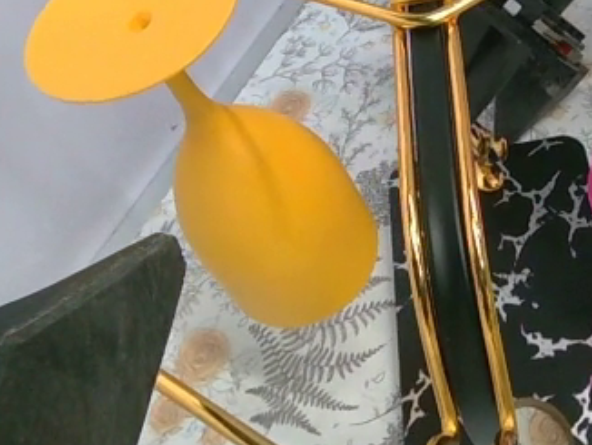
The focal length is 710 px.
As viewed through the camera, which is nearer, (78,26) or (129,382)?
(129,382)

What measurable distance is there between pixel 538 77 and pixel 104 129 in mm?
334

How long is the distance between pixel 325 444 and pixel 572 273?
7.27 inches

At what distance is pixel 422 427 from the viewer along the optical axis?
0.408m

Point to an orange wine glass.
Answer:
(262, 202)

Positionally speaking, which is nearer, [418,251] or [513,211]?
[418,251]

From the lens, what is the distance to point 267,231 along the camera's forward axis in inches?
11.52

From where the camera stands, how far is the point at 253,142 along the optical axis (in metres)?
0.282

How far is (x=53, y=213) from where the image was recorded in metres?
0.560

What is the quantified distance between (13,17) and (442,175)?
1.279 feet

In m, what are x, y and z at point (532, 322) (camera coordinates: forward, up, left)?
(0.415, -0.060, -0.143)

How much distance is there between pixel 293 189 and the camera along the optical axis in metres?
0.290

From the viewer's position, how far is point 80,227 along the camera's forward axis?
586mm

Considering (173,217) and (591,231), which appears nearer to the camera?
(591,231)

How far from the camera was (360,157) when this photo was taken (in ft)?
1.794

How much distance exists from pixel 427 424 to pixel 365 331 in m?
0.083

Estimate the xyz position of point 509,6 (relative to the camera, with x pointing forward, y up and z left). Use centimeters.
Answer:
(42.0, 13.5, -13.3)

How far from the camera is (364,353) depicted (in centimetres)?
46.5
